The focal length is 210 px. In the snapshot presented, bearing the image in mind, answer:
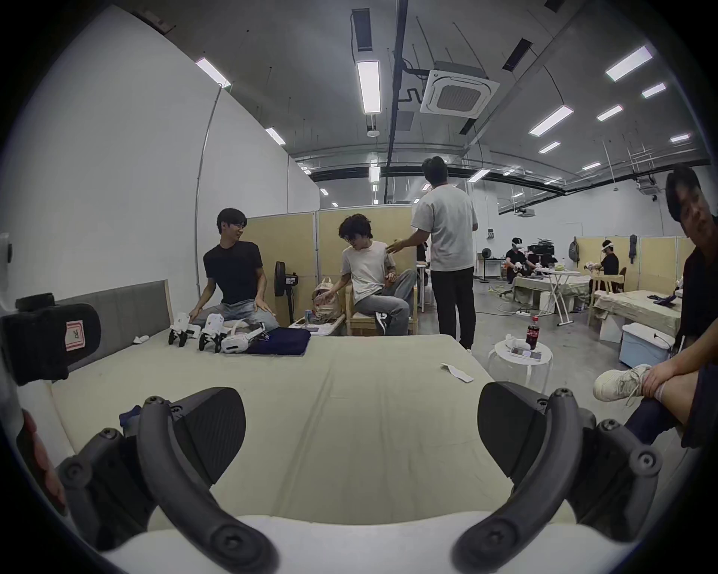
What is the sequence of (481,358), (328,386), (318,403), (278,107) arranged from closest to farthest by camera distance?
(318,403), (328,386), (481,358), (278,107)

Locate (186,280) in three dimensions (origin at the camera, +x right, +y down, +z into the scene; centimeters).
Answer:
(-152.7, -6.0, 147.6)

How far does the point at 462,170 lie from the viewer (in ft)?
18.934

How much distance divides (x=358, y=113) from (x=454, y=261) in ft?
19.145

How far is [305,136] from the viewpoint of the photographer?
5734 mm

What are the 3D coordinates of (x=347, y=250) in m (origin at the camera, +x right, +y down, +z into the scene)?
(-0.095, -0.306, 1.751)

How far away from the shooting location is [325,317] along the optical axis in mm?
1938

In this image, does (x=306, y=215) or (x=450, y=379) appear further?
(x=306, y=215)

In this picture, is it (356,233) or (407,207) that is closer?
(356,233)

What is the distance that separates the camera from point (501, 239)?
6213mm

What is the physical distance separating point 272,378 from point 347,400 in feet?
1.029

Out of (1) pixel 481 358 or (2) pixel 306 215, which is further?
(2) pixel 306 215

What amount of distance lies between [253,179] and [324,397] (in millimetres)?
3003

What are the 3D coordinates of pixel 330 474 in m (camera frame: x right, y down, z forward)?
(-0.060, 0.384, 0.324)

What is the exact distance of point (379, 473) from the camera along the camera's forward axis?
324 millimetres

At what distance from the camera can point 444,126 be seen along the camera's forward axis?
532.4 cm

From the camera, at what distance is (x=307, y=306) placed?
212.8cm

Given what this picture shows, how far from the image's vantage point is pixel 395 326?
1.442 meters

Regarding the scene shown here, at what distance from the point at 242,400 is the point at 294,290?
162.3 centimetres

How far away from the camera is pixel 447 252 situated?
144.0cm

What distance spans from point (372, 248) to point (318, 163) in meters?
6.255

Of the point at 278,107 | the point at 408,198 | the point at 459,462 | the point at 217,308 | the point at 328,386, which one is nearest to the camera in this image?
the point at 459,462

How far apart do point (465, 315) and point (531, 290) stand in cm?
269.7
